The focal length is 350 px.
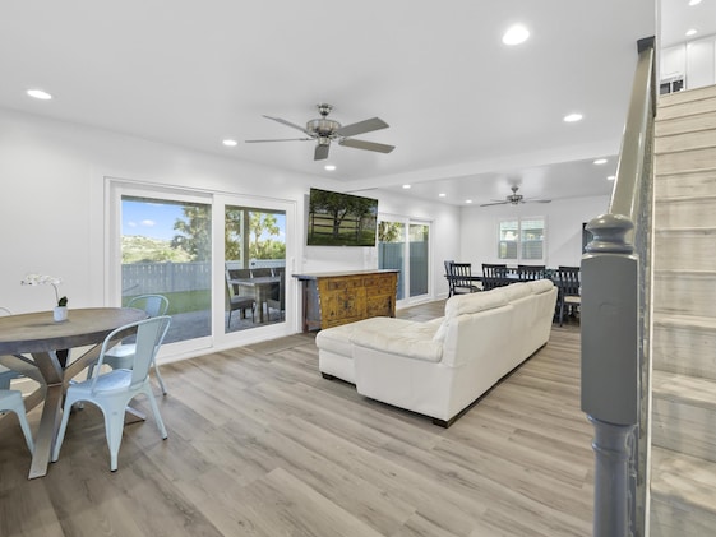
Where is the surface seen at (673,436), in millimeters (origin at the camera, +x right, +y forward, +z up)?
(1061, 1156, -562)

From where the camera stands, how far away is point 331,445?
2385mm

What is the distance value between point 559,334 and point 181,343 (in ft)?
17.4

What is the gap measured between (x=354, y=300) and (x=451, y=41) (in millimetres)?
4125

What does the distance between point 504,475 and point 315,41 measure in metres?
2.81

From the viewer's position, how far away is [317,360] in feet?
13.8

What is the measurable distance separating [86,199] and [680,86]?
8.08m

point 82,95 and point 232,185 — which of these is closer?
point 82,95

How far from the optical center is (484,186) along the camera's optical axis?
6.46m

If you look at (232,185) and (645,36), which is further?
(232,185)

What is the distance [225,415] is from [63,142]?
304 centimetres

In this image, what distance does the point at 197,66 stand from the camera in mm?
2377

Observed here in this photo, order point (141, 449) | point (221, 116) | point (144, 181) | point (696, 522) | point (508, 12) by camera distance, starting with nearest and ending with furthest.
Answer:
point (696, 522), point (508, 12), point (141, 449), point (221, 116), point (144, 181)

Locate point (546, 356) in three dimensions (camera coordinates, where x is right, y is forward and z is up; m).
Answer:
(2.32, 4.21, -1.06)

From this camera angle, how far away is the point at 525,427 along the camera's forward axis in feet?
8.40

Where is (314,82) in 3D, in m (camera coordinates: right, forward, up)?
(-0.32, 2.54, 1.40)

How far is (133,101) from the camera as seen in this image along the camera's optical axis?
2.93 m

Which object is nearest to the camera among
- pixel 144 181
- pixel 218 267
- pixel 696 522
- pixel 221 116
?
pixel 696 522

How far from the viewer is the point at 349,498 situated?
1902mm

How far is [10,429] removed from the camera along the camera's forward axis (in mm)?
2724

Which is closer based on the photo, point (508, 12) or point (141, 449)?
point (508, 12)

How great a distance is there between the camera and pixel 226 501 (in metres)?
1.90

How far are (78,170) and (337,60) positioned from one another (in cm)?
293
